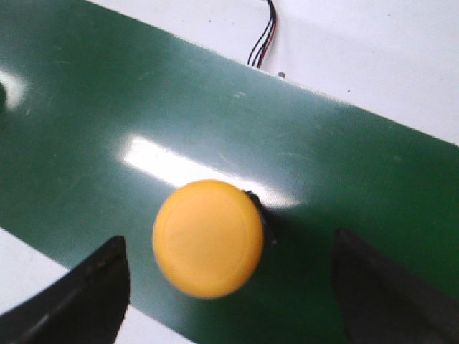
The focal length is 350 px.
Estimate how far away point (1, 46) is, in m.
0.23
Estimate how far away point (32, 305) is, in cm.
7.6
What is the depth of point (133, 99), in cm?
21.1
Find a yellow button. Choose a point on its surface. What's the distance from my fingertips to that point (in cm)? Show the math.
Where the fingertips would meet: at (233, 259), depth ≈ 11.7 cm
Yellow button: at (208, 229), depth ≈ 12.5 cm
Forward = object depth − fingertip depth = 12.5 − 11.7 = 0.8 cm
Right of the fingertips ≈ -0.9 cm
Down from the fingertips ≈ -0.9 cm
Total distance = √(forward² + right² + down²) = √(0.8² + (-0.9)² + (-0.9)²) = 1.5 cm
